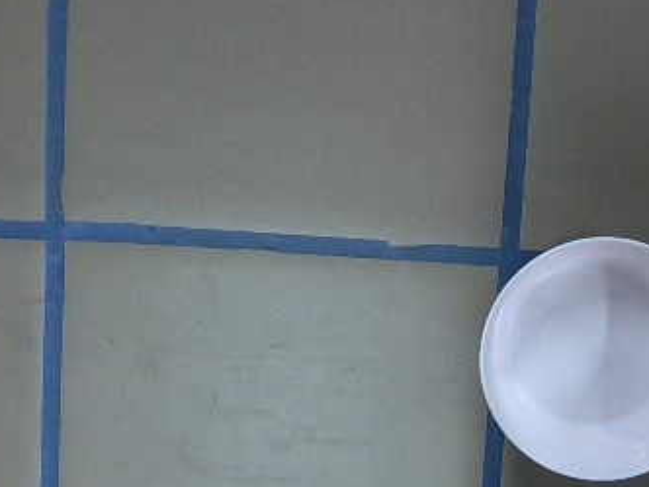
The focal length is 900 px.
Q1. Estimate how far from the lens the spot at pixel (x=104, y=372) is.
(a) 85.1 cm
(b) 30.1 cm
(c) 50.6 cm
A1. c

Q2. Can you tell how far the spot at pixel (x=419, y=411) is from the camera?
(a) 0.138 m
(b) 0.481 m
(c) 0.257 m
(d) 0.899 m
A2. b

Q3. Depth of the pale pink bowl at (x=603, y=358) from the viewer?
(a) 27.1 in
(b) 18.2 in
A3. b

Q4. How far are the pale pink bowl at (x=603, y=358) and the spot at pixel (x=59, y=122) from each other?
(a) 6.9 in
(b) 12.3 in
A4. b

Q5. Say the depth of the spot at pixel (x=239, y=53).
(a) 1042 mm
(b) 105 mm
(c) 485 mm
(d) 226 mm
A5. c

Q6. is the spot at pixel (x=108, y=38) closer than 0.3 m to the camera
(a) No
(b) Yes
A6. a

